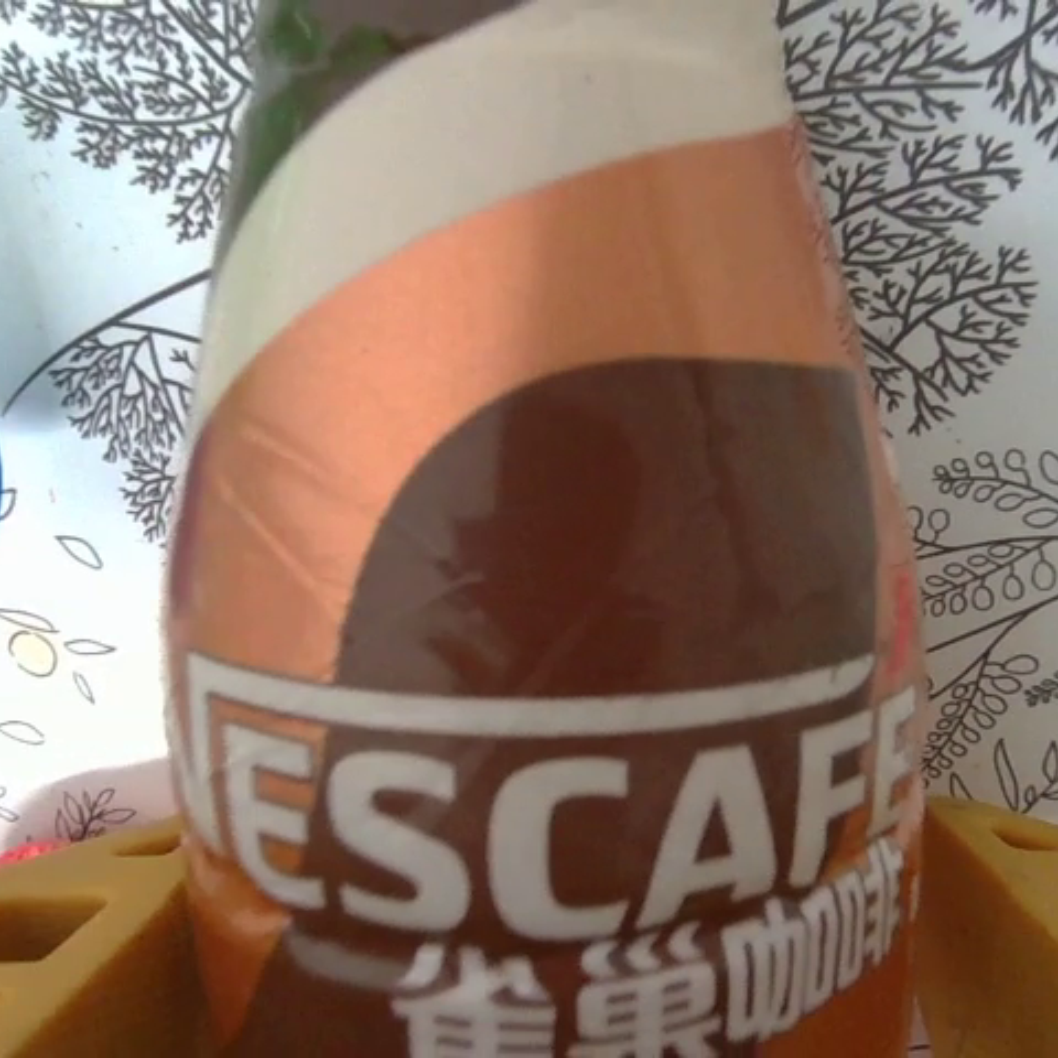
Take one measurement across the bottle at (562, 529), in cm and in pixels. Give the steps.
Real size ~ 5.9 cm
Endpoints: (175, 529), (904, 529)
Apparent size = 904 - 175 = 729 px
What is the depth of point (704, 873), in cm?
6.0
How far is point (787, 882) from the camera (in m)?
0.06
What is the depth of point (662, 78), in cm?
6.2
